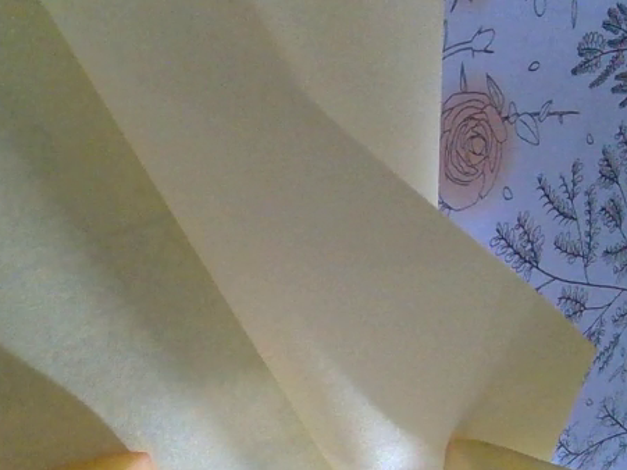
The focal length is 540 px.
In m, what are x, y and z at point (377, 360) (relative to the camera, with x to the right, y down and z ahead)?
(0.013, 0.025, 0.107)

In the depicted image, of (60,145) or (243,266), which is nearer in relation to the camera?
(60,145)

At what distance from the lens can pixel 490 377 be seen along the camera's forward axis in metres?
0.114

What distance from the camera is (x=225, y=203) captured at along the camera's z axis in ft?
0.291

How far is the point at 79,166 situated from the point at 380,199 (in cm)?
5.2

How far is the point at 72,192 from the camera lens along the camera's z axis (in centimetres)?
7.4

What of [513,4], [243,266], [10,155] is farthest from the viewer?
[513,4]

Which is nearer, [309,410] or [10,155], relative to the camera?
[10,155]

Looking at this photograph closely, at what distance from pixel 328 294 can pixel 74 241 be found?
4.6cm

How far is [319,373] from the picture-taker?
0.105 metres

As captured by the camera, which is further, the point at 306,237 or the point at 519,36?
the point at 519,36

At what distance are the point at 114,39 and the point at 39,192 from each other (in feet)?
0.076

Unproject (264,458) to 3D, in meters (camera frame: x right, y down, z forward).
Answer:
(-0.010, 0.045, 0.106)

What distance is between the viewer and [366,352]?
0.106m

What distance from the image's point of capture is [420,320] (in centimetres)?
10.7

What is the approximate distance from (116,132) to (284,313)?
0.142ft

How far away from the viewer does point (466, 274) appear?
0.357 feet

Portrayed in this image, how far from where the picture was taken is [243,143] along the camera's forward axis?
8.7 cm

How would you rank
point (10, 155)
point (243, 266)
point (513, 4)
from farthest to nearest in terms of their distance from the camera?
point (513, 4), point (243, 266), point (10, 155)

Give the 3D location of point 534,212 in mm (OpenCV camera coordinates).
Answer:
(58, -6, 146)

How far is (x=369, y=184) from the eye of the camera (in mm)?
100

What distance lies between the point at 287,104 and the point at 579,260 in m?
0.118

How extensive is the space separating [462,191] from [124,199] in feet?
0.255
